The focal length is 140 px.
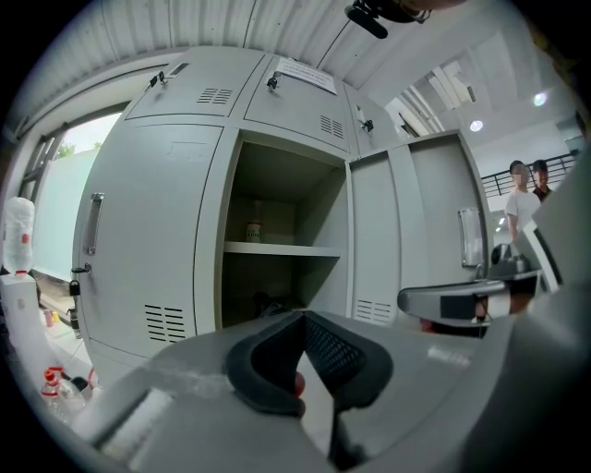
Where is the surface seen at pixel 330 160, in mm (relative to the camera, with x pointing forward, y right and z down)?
(293, 74, -179)

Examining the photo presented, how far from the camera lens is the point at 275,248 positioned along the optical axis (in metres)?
0.272

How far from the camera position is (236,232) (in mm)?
538

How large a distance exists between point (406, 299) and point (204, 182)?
30.4 centimetres

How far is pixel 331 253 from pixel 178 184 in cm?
32.3

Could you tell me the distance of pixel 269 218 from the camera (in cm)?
60.4

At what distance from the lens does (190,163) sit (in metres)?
0.174

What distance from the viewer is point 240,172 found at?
37.4cm

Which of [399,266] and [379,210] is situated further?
[379,210]

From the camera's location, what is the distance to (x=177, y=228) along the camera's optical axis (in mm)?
163

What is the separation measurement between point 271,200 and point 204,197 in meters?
0.436

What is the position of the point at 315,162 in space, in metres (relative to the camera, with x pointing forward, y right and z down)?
(0.320, 0.043, -0.189)

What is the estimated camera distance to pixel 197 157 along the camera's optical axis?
0.179 meters

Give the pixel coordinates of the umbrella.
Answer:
(269,302)

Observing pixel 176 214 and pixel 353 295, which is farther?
pixel 353 295

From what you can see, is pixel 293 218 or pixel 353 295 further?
pixel 293 218

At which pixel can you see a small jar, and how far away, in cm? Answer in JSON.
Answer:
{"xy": [253, 232], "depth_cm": 51.2}

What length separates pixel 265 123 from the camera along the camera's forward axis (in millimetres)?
228

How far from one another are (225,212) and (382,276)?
29.7cm
